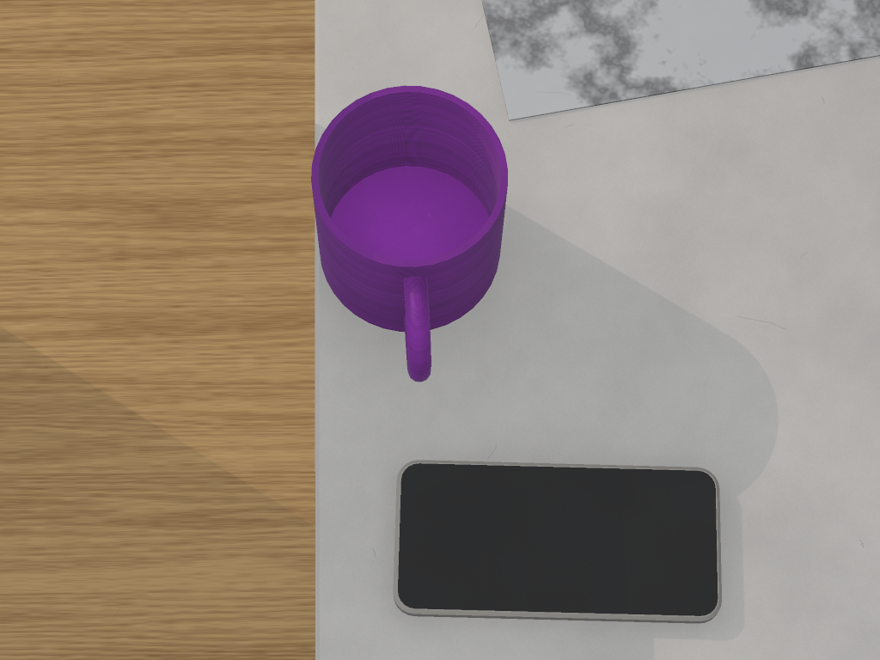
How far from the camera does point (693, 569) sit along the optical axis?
35.39 inches

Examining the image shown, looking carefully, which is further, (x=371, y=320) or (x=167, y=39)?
(x=167, y=39)

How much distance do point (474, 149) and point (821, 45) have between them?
191 mm

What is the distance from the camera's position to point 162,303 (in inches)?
75.39

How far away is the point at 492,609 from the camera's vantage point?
2.927 ft

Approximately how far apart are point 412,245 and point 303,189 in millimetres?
1014

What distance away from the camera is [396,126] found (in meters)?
0.921

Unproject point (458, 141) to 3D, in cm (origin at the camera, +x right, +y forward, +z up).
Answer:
(0.8, 92.1, 8.4)

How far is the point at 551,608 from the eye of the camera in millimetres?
893

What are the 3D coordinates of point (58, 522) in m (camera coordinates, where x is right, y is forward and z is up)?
(-0.339, 1.847, -0.171)

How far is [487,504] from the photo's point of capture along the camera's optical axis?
90.7 centimetres

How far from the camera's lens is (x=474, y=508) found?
907 mm

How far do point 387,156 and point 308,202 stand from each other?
1005 mm

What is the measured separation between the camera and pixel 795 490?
3.017ft

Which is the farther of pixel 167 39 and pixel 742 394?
pixel 167 39

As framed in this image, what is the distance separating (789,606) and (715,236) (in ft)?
0.571

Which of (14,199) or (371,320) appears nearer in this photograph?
(371,320)
